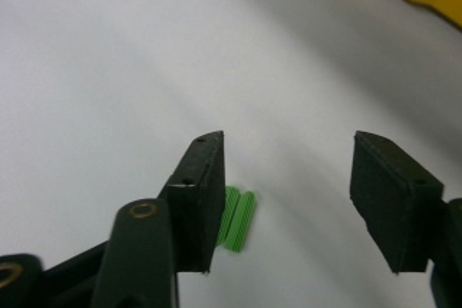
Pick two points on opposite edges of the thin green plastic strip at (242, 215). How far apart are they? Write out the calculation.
Actual span ≈ 2.4 cm
Edges: (232, 249), (249, 193)
Span in pixels = sqrt((249 - 232)^2 + (249 - 193)^2) = 59 px
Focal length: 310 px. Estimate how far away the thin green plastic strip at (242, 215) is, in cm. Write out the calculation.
Depth = focal length * actual span / span in pixels = 310 * 2.4 / 59 = 12.6 cm
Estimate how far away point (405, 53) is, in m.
0.16
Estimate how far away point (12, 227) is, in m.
0.14
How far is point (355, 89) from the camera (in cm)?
15.3
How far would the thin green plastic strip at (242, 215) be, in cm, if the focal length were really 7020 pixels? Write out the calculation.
Depth = focal length * actual span / span in pixels = 7020 * 2.4 / 59 = 285.6 cm
